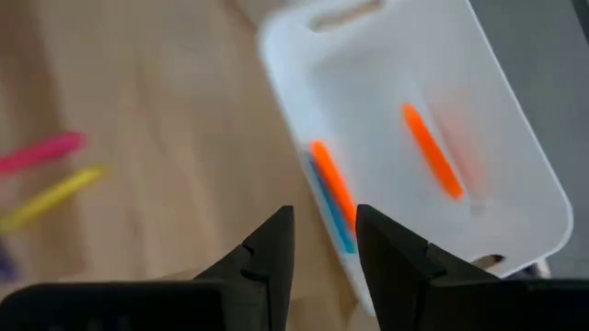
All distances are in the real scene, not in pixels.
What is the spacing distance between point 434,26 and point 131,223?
271mm

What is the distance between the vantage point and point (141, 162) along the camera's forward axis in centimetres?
24.1

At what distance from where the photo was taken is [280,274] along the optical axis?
2.93 inches

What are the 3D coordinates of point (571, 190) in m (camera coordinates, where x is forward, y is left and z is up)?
(0.260, -0.240, -0.022)

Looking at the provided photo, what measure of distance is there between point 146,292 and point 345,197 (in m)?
0.21

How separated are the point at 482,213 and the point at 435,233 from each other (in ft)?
0.13

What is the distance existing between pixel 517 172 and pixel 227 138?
212 mm

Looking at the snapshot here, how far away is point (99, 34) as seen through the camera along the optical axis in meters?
0.25

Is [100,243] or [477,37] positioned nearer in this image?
[477,37]

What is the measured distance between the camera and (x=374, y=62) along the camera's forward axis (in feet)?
0.85

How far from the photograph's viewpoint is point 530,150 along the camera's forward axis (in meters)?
0.18

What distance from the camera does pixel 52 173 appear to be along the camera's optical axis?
235 millimetres

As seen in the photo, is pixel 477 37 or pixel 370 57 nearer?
pixel 477 37

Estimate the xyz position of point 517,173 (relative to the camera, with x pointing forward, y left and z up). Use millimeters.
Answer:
(196, -145, -5)

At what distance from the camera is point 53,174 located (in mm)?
235

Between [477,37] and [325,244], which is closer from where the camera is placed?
[477,37]

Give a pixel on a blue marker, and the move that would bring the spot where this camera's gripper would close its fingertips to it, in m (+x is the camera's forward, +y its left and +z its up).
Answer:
[333,211], offset (0.127, -0.017, -0.017)

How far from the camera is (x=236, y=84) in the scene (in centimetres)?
25.5
